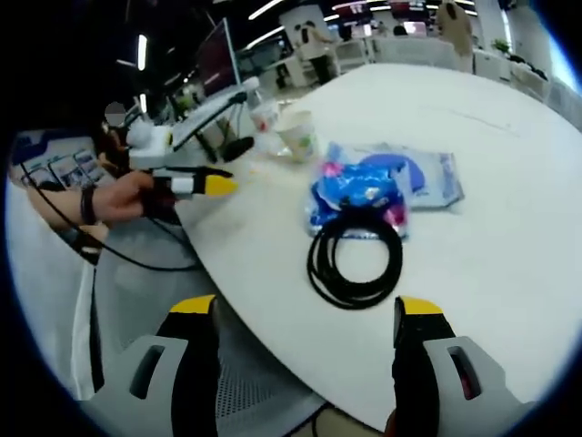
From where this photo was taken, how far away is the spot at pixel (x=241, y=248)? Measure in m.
Roughly 0.272 m.
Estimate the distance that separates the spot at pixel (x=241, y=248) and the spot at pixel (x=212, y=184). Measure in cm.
Roughly 10.3 cm.
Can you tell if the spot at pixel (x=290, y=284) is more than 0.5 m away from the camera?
No.
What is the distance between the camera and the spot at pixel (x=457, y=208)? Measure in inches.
Roughly 7.1 in.
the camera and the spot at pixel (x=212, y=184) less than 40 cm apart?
Yes.
